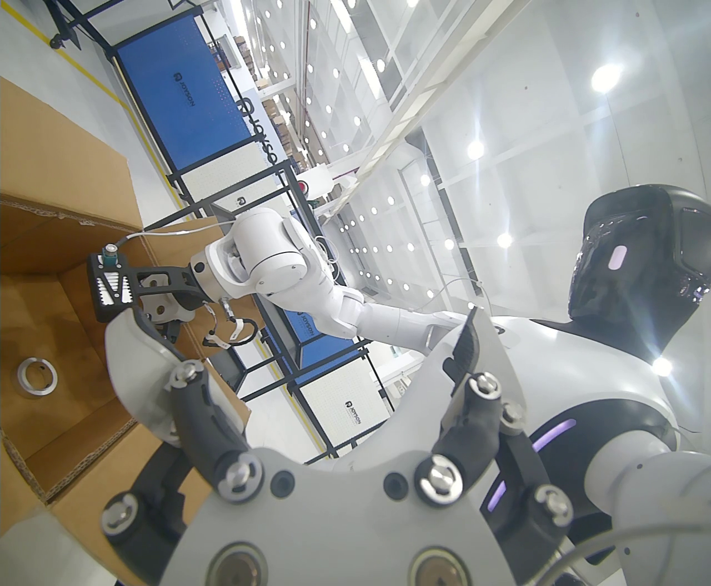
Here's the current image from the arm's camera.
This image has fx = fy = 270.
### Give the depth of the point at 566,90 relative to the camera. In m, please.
Roughly 3.308 meters from the viewpoint.

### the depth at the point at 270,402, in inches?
Maybe 105.4 inches.

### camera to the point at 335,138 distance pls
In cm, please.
It's about 687.5 centimeters away.

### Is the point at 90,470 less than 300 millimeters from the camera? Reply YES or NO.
YES

